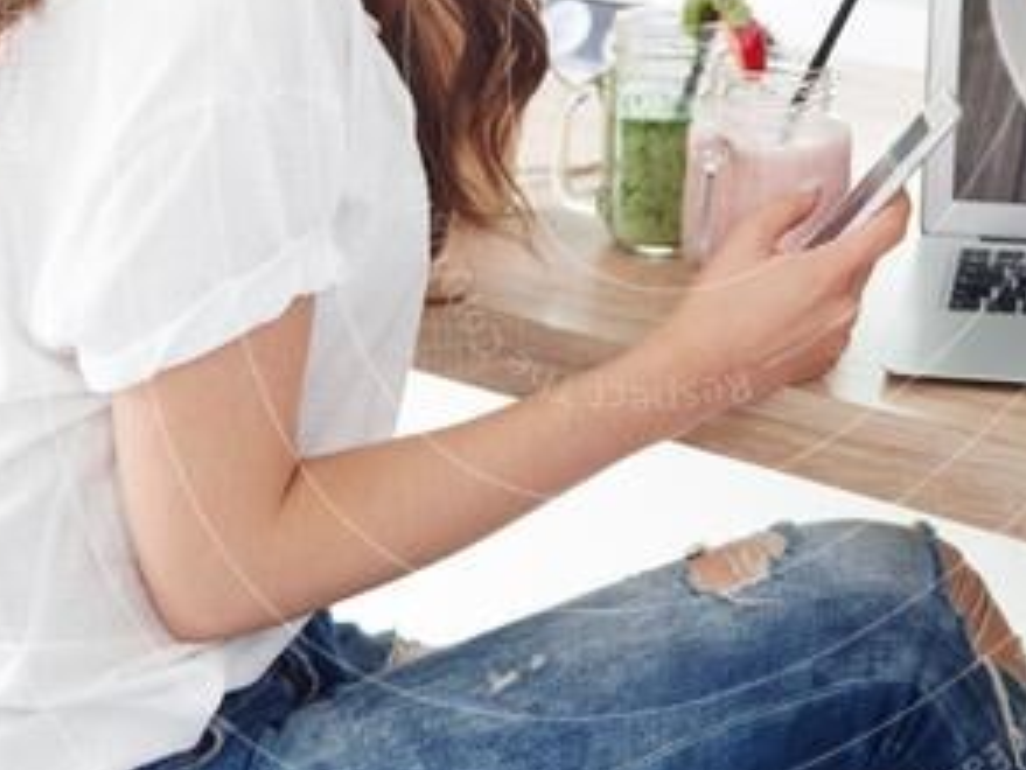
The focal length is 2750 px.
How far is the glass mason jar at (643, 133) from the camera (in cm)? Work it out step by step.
Edge pixels: (657, 11), (623, 253)
True span: about 10.1 cm
Span in pixels = sqrt((657 - 623)^2 + (253 - 11)^2) = 244 px
Distance = focal length * true span / span in pixels = 2750 * 10.1 / 244 = 113.8 cm
